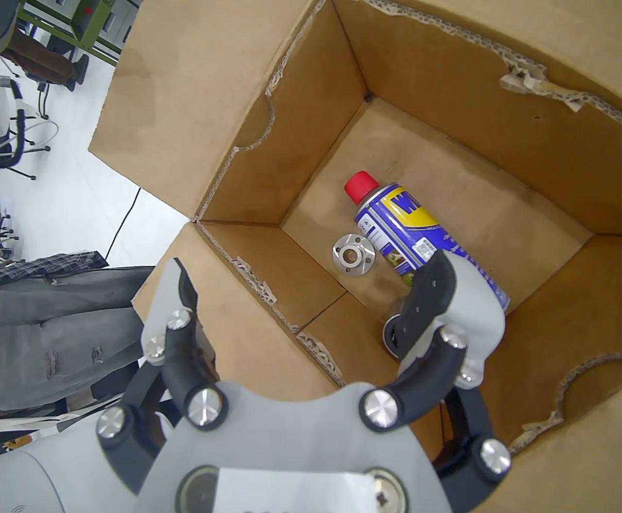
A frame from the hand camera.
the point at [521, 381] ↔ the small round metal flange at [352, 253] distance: 20 cm
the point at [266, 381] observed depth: 19 cm
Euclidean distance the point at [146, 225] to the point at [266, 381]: 156 cm
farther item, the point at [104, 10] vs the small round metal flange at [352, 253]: The point at [104, 10]
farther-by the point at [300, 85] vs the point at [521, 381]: 5 cm
